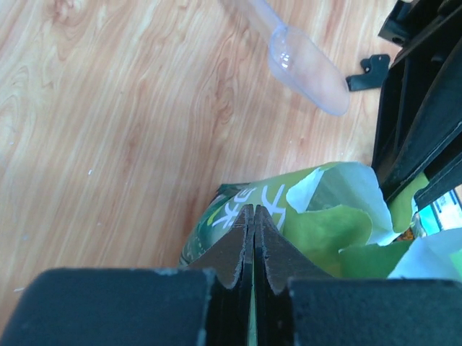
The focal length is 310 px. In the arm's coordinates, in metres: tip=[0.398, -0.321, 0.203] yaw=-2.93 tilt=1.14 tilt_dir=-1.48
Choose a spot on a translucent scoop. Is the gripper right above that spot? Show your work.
Translucent scoop: at (301, 66)
Going straight down, the gripper lands at: (208, 232)
Gap right in the picture: about 0.104 m
Gap up in the picture: about 0.202 m
Picture right, in the arm's axes = (cos(yaw), sin(yaw)) = (cos(-2.93), sin(-2.93)) = (-0.978, -0.210)
Picture up, in the arm's axes = (-sin(yaw), cos(yaw)) = (0.210, -0.978)
Move = gap right * picture right + gap up * picture up = 0.104 * (-0.978, -0.210) + 0.202 * (0.210, -0.978) = (-0.059, -0.219) m
Goal = tip + move = (0.398, -0.321) + (-0.059, -0.219) = (0.339, -0.540) m
Length of the move = sqrt((-0.059)^2 + (-0.219)^2) = 0.227 m
Lined up (within 0.02 m)? 0.227 >= 0.02, so no
